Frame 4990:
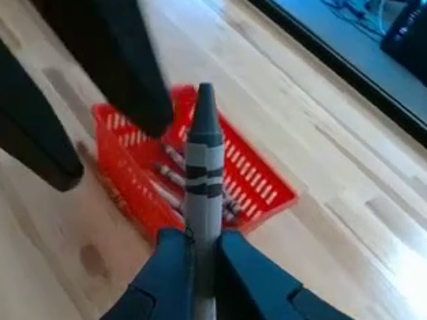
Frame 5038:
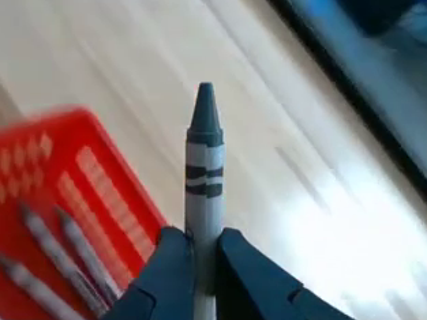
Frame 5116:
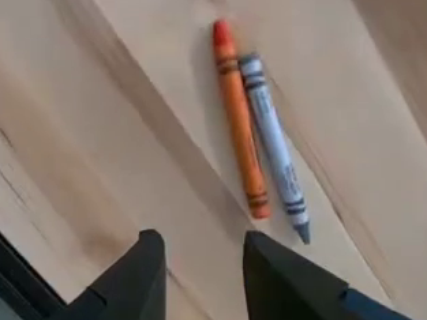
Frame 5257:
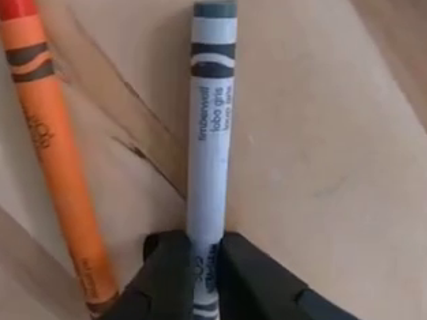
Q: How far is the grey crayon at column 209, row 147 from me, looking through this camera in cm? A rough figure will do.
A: 8 cm
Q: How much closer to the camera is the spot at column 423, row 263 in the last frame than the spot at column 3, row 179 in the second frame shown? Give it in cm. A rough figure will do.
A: 10 cm
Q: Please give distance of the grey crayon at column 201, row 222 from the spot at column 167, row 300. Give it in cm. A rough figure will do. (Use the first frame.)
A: 3 cm
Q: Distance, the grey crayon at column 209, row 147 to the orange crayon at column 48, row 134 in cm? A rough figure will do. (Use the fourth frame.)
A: 3 cm
